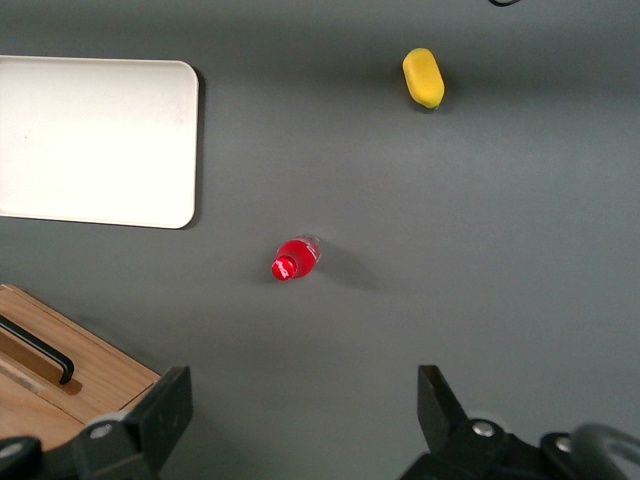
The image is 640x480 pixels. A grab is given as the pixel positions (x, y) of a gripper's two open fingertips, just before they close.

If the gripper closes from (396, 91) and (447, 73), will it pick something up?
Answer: Yes

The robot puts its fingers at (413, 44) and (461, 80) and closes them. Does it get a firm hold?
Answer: No

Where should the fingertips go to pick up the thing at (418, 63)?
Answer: [[400, 91], [442, 73]]

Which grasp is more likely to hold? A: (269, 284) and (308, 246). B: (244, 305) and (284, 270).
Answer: A

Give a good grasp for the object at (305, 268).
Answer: [[277, 247], [307, 278]]

